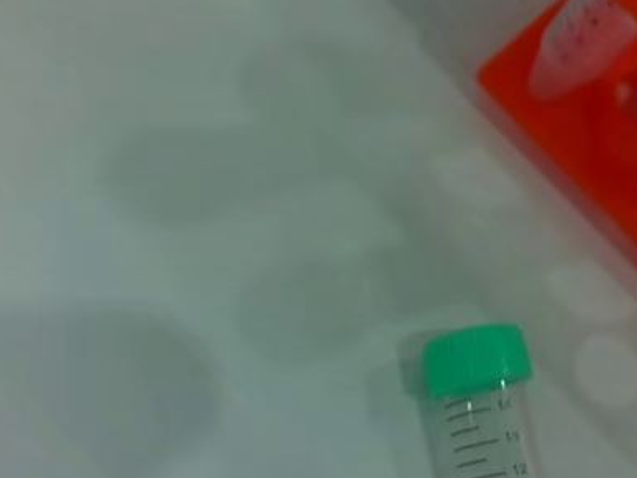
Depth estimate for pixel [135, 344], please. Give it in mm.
roughly 173 mm
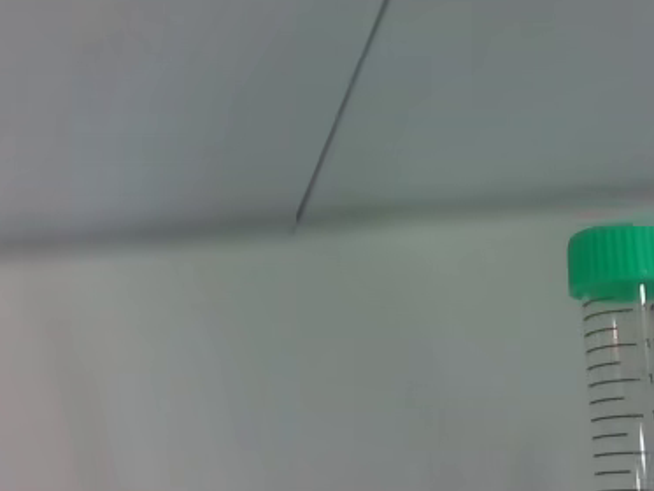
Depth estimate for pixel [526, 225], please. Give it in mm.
roughly 500 mm
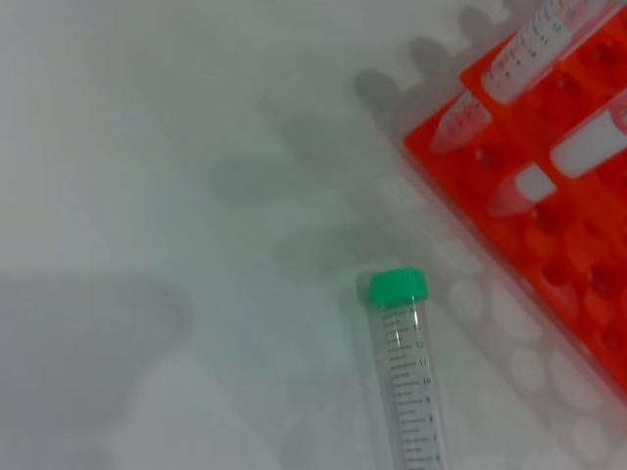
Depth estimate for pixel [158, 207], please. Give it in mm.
roughly 197 mm
